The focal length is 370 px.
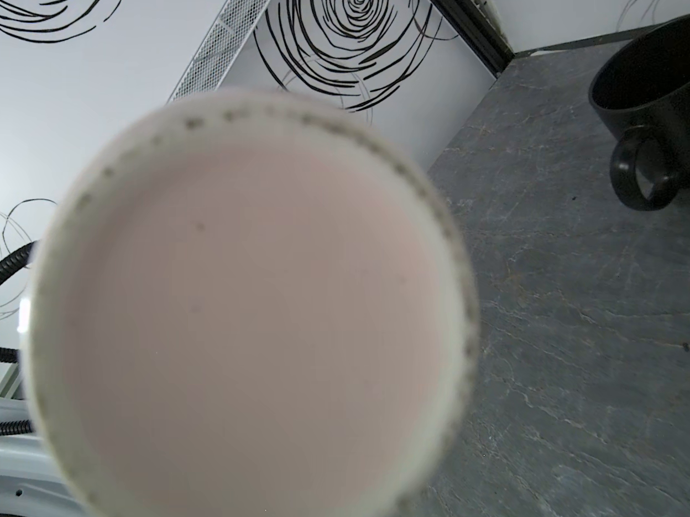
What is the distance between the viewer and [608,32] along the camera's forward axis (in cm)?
56.7

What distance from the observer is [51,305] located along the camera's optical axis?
0.052 metres

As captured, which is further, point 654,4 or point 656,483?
point 654,4

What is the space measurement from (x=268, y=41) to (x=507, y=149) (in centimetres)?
38.2

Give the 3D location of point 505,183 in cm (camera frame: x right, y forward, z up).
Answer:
(19.3, 52.5, 8.9)

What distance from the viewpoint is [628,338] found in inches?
13.50

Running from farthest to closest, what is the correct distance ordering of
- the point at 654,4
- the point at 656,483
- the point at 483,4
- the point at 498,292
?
the point at 483,4, the point at 654,4, the point at 498,292, the point at 656,483

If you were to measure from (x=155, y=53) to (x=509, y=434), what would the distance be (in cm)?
62.8

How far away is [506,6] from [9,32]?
2.456 feet

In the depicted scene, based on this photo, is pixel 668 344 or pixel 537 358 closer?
pixel 668 344

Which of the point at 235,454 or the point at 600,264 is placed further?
the point at 600,264

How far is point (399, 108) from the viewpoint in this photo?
68.6cm

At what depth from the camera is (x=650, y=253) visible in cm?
36.7

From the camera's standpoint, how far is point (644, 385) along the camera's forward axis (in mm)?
320

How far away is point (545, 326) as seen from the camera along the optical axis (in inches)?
15.40

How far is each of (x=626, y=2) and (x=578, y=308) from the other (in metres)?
0.380

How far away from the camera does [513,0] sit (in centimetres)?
62.4

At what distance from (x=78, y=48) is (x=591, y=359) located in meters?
0.702

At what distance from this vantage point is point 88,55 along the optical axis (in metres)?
0.480

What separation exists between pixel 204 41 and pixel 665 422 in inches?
24.35

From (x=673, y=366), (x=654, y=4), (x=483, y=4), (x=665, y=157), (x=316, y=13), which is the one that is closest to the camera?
(x=673, y=366)

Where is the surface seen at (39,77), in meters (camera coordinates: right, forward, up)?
(-0.453, 0.462, 0.255)

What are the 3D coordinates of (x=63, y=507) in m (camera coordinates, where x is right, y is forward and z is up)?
(-0.290, 0.331, -0.243)
